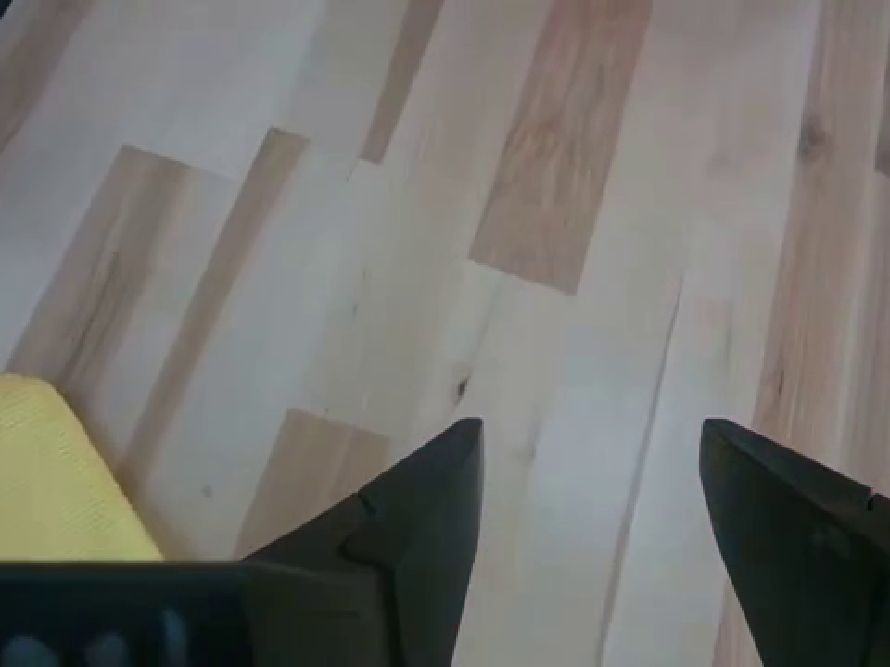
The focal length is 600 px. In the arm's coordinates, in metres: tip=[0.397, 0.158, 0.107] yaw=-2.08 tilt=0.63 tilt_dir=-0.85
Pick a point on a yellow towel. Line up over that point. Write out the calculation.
Yellow towel: pixel (34, 499)
Going straight down, the gripper lands at: (489, 459)
Offset right in the image ≈ -0.142 m
Offset up in the image ≈ -0.014 m
Image right, in the arm's axes = (cos(yaw), sin(yaw)) = (cos(-2.08), sin(-2.08)) = (-0.487, -0.873)
Image up, in the arm's axes = (-sin(yaw), cos(yaw)) = (0.873, -0.487)
Move = offset right × image right + offset up × image up = -0.142 × (-0.487, -0.873) + (-0.014) × (0.873, -0.487) = (0.057, 0.131) m
Goal = tip + move = (0.397, 0.158) + (0.057, 0.131) = (0.454, 0.289) m
Length of the move = √(0.057² + 0.131²) = 0.143 m
Lined up before the move (within 0.02 m)? 0.143 ≥ 0.02, so no
